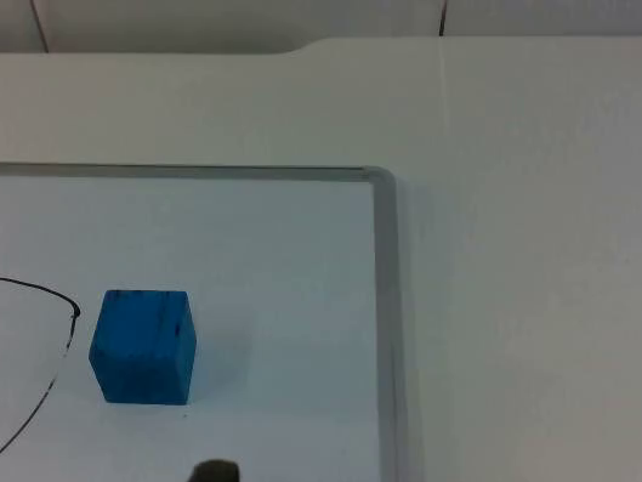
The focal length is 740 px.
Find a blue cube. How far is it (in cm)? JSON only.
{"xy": [143, 345], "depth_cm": 41.3}
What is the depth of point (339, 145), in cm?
60.5
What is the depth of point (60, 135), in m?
0.633
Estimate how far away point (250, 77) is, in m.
0.676
